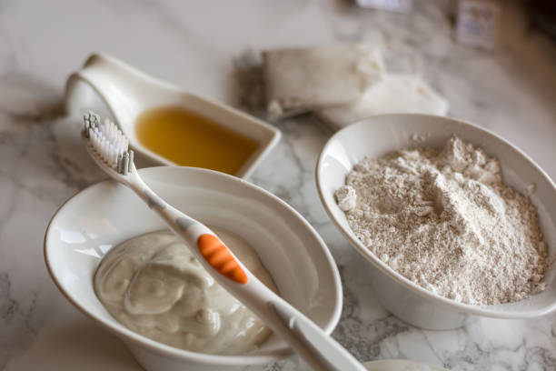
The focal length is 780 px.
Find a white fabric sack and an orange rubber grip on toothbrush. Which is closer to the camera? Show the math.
White fabric sack: at (387, 101), depth: about 44.3 cm
Orange rubber grip on toothbrush: at (221, 258), depth: about 30.1 cm
Comparison: 30.1 < 44.3
Closer to the camera: orange rubber grip on toothbrush
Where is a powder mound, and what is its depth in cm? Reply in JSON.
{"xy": [448, 223], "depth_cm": 34.0}
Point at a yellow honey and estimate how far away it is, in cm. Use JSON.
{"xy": [193, 139], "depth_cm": 40.9}
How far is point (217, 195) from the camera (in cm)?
34.0
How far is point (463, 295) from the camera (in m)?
0.325
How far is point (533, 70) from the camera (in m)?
0.531
